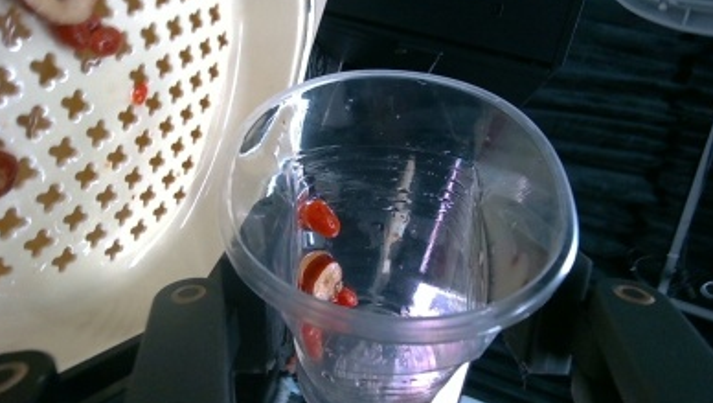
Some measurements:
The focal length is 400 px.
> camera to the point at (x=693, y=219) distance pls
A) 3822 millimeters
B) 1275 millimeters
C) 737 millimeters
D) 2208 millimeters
D)
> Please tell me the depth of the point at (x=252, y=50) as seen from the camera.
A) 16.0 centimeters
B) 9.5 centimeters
A)
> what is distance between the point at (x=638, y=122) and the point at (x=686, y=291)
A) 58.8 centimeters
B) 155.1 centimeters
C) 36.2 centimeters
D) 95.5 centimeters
D)
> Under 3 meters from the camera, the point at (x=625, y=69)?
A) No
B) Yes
B)
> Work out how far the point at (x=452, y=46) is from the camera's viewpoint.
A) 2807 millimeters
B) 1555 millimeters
B)
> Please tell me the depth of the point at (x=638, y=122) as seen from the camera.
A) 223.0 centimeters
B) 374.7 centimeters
A)
